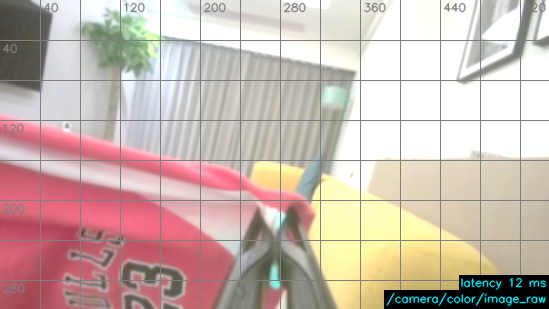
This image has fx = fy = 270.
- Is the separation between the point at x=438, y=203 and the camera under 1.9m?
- yes
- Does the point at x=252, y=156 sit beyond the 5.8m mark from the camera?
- no
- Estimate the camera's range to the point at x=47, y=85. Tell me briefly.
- The point at x=47, y=85 sits 2.65m from the camera.
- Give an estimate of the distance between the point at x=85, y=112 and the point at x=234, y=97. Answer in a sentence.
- As the crow flies, the point at x=85, y=112 to the point at x=234, y=97 is 1.84m.
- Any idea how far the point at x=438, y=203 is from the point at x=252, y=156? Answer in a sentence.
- The actual distance between the point at x=438, y=203 and the point at x=252, y=156 is close to 3.16m.
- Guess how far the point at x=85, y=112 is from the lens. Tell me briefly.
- The point at x=85, y=112 is at a depth of 3.17m.
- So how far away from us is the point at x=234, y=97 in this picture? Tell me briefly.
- The camera depth at the point at x=234, y=97 is 3.97m.
